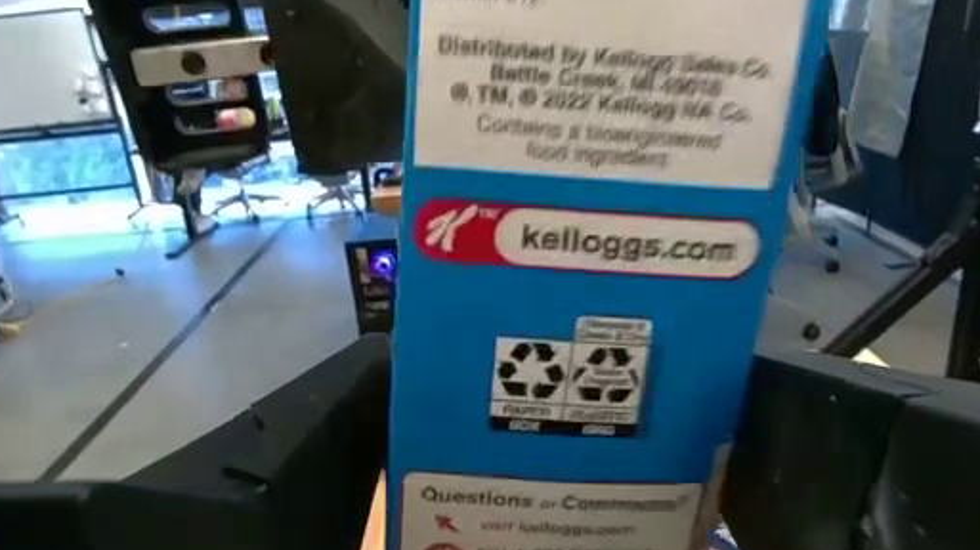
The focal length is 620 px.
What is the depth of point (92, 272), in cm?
392.9
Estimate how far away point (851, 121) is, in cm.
319.5
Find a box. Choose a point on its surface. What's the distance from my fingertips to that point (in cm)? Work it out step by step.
Where the fingertips would meet: at (525, 360), depth ≈ 11.0 cm
Box: at (621, 20), depth ≈ 6.3 cm
Forward = object depth − fingertip depth = 6.3 − 11.0 = -4.7 cm
Right of the fingertips ≈ 0.6 cm
Down from the fingertips ≈ -4.3 cm
Distance = √(forward² + right² + down²) = √((-4.7)² + 0.6² + (-4.3)²) = 6.4 cm
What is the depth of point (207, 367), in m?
2.668
